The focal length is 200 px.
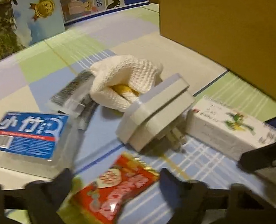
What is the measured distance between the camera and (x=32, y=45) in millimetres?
378

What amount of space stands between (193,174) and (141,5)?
53.4cm

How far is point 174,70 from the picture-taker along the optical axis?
284 millimetres

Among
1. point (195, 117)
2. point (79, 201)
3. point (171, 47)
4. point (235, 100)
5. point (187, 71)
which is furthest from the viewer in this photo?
point (171, 47)

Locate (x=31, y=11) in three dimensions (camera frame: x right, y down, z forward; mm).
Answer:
(-210, -211, 337)

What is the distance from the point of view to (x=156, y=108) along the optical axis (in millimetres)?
145

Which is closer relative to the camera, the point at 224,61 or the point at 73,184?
the point at 73,184

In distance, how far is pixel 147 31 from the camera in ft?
1.280

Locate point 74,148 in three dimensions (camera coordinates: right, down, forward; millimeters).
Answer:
(-58, 33, 178)

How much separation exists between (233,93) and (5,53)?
417 mm

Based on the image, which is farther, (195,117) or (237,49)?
(237,49)

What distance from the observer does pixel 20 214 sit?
13.1cm

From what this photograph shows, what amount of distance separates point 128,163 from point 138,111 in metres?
0.048

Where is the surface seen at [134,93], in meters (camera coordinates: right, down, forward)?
(-0.003, -0.019, 0.200)

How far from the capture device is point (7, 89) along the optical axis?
0.865ft

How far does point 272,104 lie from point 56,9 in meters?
0.437

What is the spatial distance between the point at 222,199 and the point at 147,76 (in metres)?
0.136

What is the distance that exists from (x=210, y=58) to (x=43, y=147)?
273 mm

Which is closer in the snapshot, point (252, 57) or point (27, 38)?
point (252, 57)

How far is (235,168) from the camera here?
0.168 metres

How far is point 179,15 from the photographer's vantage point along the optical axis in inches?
12.20

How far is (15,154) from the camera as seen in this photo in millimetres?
144

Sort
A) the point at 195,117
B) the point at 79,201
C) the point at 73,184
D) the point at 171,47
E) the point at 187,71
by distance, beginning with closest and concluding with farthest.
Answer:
1. the point at 79,201
2. the point at 73,184
3. the point at 195,117
4. the point at 187,71
5. the point at 171,47
